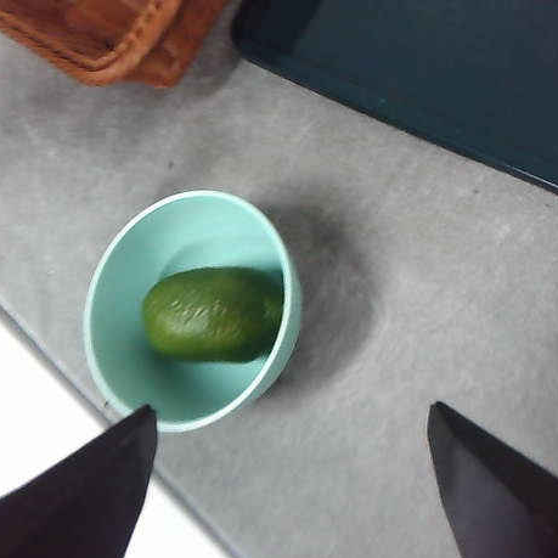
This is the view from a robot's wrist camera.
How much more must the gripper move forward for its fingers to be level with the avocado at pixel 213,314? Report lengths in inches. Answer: ~5.4in
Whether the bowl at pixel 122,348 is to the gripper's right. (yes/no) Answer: no
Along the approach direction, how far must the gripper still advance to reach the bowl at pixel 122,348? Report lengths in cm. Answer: ~15.8cm
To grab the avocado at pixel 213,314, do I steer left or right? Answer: left
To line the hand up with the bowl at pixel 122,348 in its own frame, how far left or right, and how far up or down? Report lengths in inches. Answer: 3.6in left, 2.5in down
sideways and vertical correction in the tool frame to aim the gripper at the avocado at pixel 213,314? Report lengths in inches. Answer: 1.5in left, 1.3in down
